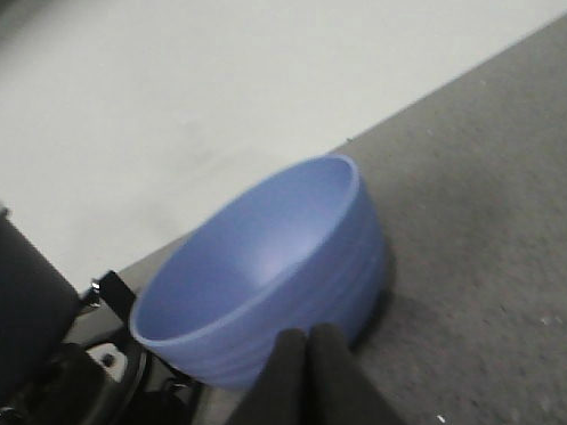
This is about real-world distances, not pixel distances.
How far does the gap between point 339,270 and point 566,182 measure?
14.4 cm

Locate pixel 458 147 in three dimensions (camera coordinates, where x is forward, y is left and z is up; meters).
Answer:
(0.414, -0.131, 0.049)

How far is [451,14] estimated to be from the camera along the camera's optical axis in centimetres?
52.5

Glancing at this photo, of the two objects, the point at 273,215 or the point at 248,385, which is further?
the point at 273,215

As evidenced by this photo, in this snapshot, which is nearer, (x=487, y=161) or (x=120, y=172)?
(x=487, y=161)

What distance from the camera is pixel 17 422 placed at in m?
0.338

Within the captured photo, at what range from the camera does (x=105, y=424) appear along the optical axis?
36.7 centimetres

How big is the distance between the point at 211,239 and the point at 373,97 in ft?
0.905

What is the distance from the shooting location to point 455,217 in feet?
1.105

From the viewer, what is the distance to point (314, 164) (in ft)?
1.118

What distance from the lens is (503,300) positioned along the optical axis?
0.833ft

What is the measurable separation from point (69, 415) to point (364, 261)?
9.49 inches

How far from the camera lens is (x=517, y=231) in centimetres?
28.8

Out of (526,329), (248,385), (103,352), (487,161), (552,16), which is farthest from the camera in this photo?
(552,16)

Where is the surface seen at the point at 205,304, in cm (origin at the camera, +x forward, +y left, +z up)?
(35.2, 4.8, -5.8)

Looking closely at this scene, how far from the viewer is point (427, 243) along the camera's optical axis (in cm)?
33.3

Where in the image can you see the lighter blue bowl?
(267, 272)

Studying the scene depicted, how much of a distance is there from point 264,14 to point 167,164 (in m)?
0.193
